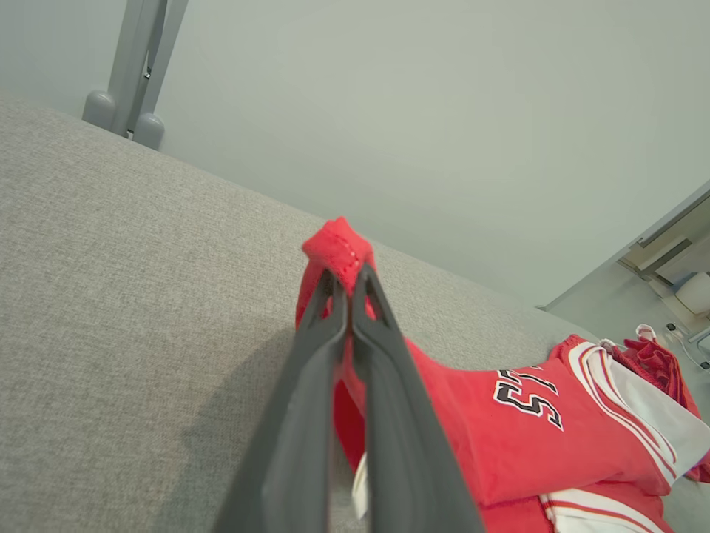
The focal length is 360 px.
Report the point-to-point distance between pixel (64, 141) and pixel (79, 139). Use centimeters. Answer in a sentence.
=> That's roughly 1.1 cm.
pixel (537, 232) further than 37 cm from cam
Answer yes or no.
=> yes
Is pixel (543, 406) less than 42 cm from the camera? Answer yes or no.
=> yes
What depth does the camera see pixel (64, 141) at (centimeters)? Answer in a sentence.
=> That's 21.9 cm.
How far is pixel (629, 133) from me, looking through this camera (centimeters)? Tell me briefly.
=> Looks like 60.1 cm.
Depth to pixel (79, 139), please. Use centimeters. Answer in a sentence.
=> Pixel (79, 139) sits about 22.9 cm away.
